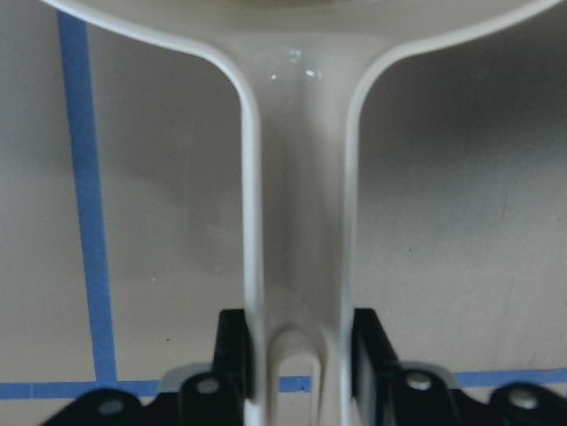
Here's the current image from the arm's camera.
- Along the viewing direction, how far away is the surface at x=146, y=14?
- 15.1 centimetres
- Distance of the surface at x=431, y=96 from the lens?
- 21.4 centimetres
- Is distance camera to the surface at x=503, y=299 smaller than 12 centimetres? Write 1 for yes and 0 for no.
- 0
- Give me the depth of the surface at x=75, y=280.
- 22.9 centimetres
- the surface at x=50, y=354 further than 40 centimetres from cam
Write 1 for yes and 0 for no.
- 0
